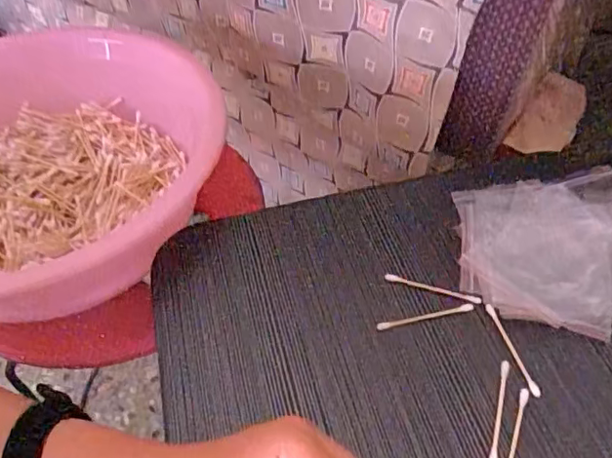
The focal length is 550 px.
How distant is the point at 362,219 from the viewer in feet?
1.472

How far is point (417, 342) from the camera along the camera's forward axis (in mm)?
373

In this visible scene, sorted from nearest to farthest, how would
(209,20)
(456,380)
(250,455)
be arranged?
(250,455)
(456,380)
(209,20)

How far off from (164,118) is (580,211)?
437mm

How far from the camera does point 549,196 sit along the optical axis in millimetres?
445

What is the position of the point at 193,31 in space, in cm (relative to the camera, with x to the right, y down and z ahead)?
(-15.0, -26.4, 72.8)

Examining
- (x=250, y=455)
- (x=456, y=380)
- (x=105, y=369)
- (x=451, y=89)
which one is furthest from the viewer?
(x=451, y=89)

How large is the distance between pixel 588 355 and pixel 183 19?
61.6cm

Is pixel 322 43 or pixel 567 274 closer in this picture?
pixel 567 274

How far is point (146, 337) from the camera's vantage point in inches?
18.63

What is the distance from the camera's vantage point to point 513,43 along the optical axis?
50.5 centimetres

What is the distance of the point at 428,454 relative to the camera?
324 mm

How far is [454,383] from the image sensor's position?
0.352 m

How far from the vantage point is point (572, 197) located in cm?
44.5

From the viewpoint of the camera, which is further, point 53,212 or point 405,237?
point 53,212

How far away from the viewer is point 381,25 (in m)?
0.542

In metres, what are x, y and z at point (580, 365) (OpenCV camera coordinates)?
(0.181, 0.090, 0.359)

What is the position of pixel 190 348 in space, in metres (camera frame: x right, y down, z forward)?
(-0.080, 0.083, 0.379)

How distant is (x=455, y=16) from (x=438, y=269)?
249 mm

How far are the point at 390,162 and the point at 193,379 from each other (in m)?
0.396

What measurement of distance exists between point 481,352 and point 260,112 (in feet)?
1.728

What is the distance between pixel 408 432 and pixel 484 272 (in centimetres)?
13.3

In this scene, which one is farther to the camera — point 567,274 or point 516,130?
point 516,130
